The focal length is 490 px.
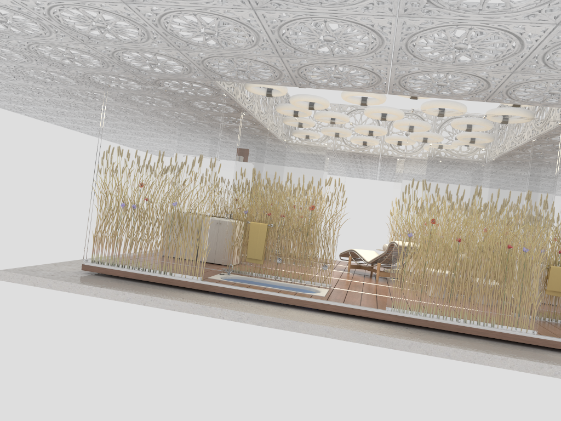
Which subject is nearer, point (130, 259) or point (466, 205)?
point (466, 205)

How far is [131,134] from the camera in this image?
690 cm

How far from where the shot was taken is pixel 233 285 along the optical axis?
263 inches

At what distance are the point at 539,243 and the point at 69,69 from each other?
22.7 ft

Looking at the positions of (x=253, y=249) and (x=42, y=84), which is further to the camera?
(x=42, y=84)

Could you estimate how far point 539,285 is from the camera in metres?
5.87

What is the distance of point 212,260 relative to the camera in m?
8.66

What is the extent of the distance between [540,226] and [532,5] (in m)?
3.20

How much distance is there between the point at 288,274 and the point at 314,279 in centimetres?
41

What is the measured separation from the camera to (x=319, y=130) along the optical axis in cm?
766

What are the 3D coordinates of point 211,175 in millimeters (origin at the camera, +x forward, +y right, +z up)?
(6667, -943, 477)

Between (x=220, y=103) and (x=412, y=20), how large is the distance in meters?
3.28

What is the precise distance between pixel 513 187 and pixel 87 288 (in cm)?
549

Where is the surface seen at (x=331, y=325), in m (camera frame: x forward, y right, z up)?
(5.74, 0.60, -1.36)

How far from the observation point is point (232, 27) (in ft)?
15.3

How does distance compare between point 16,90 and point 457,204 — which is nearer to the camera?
point 457,204

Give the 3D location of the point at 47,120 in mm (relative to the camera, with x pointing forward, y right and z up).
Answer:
(13917, -6662, 2566)

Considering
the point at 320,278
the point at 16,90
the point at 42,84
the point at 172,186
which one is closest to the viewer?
the point at 172,186

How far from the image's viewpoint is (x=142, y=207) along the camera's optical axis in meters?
6.85

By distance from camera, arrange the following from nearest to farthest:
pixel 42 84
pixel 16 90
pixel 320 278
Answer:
pixel 320 278, pixel 42 84, pixel 16 90

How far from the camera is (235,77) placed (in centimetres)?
649

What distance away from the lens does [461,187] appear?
19.9 ft

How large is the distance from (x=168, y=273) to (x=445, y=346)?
146 inches
